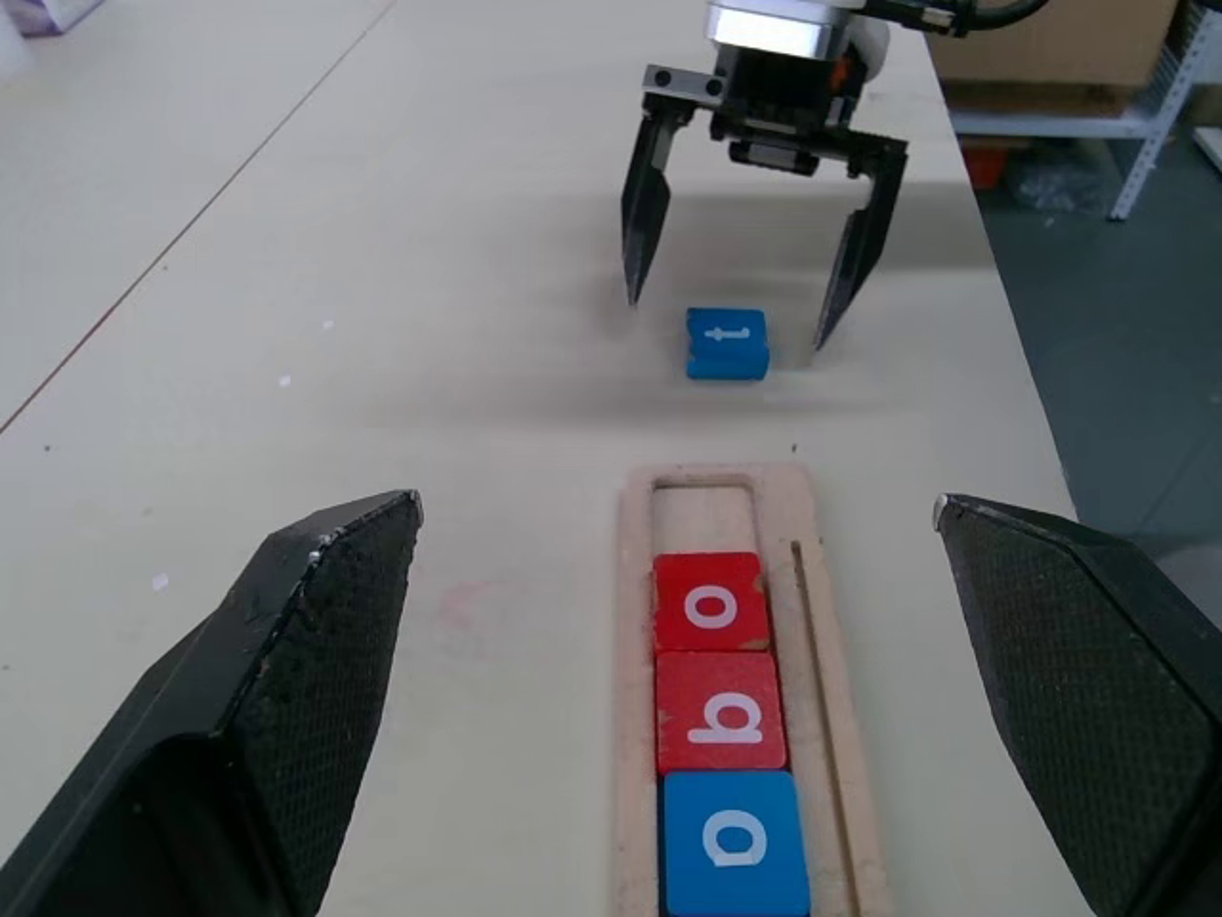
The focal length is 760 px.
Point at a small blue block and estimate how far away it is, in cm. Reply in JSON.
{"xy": [732, 826], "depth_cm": 16.9}
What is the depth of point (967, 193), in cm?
35.4
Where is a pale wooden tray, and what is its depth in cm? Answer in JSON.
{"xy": [680, 507], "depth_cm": 23.4}
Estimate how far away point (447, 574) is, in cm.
22.4
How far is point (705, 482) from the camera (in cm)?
23.9
